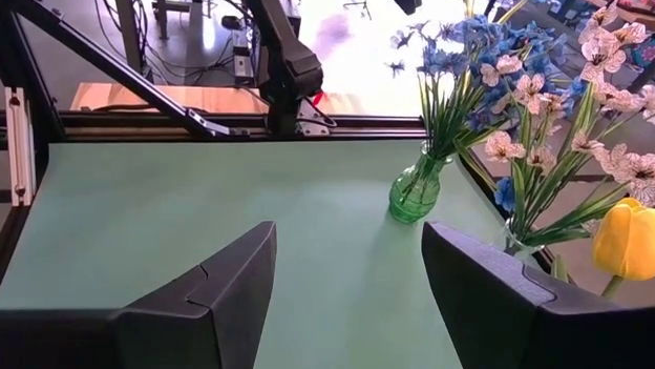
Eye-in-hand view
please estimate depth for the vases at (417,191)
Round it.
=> Roughly 52 cm
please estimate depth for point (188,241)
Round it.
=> Roughly 45 cm
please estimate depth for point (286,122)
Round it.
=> Roughly 61 cm
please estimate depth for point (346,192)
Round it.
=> Roughly 58 cm
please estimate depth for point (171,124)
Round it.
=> Roughly 58 cm
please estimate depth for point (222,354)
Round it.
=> Roughly 6 cm
